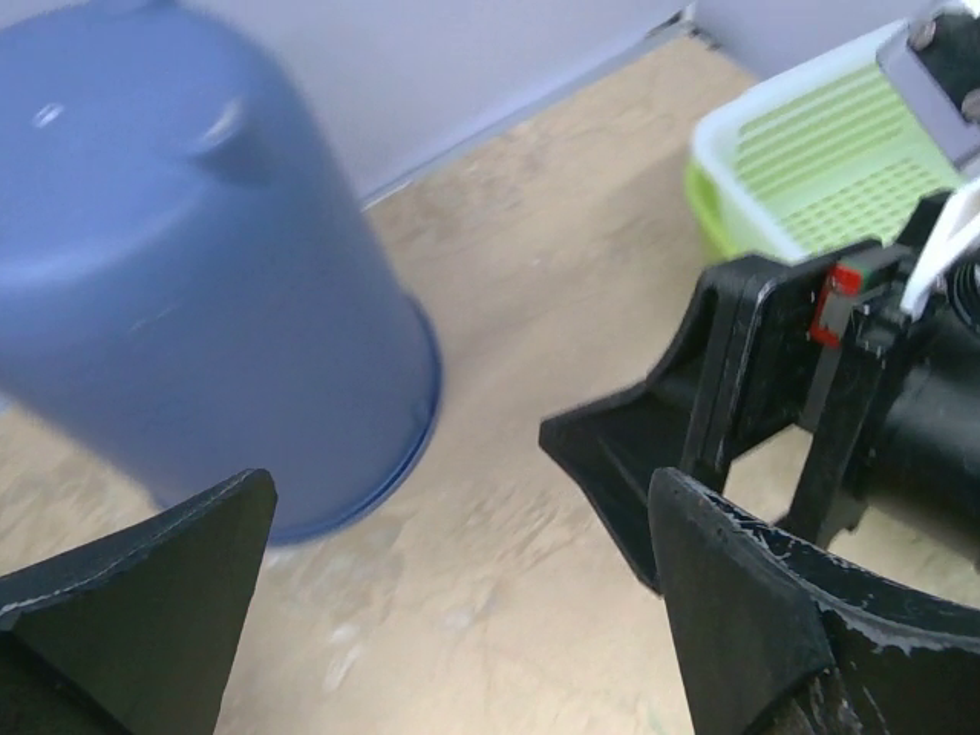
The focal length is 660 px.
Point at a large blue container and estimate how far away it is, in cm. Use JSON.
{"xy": [120, 244], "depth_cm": 25.3}
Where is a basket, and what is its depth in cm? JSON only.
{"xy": [813, 169], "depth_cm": 52.4}
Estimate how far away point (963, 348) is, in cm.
16.8
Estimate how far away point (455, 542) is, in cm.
44.5
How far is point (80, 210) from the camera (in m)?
0.256
